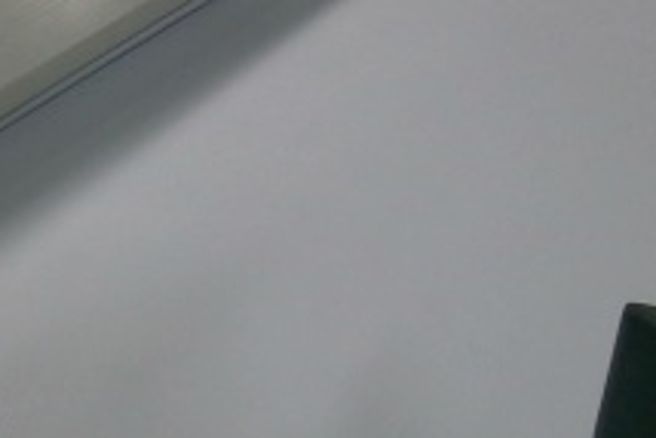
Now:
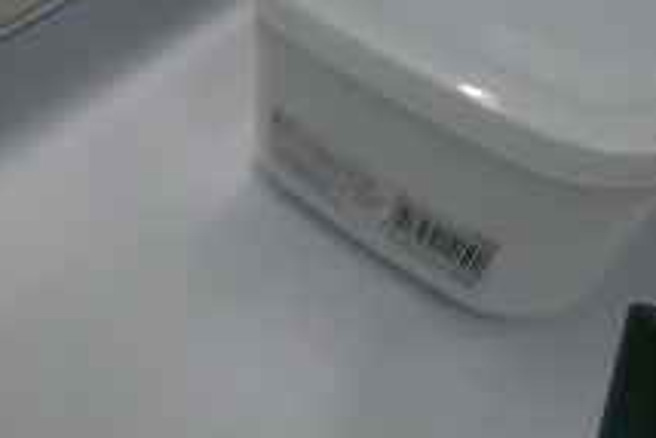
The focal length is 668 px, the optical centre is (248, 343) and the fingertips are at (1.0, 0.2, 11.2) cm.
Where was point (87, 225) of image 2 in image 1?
[136, 254]
